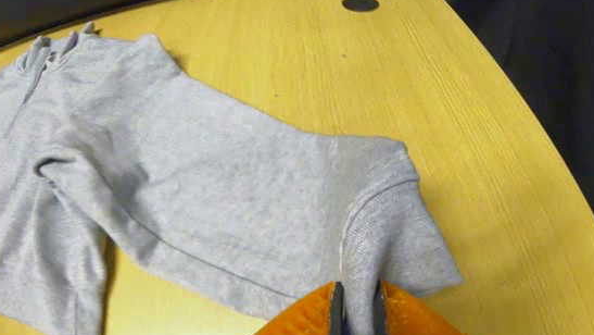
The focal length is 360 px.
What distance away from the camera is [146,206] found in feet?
0.897

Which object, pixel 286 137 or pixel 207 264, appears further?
pixel 286 137

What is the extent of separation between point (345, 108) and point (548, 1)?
54.9cm

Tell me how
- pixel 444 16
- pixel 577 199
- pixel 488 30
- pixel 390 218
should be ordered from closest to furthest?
pixel 390 218 → pixel 577 199 → pixel 444 16 → pixel 488 30

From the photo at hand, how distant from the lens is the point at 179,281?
24.0 cm

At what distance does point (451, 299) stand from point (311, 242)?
0.113 metres

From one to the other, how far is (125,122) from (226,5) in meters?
0.308

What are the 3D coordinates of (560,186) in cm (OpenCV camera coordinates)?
(24.3, 2.5, 25.8)

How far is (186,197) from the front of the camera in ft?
0.921

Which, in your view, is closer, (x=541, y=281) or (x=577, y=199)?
(x=541, y=281)

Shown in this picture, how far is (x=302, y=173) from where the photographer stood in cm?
28.8

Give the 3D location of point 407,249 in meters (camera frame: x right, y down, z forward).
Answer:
(0.052, 0.046, 0.159)

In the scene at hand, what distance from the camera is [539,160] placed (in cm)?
28.0

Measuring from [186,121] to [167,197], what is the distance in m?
0.099

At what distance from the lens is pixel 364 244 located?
150 millimetres

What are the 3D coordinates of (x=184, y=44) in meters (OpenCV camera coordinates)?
(-0.167, -0.192, 0.452)

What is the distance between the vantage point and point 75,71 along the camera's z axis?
0.423 meters

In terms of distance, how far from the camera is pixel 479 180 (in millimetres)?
277

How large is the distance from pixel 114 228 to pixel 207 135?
133mm

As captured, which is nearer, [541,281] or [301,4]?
[541,281]

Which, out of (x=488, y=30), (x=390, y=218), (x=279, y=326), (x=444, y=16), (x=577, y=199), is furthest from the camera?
(x=488, y=30)

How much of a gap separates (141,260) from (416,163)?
0.817ft

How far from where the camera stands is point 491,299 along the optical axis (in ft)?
0.692
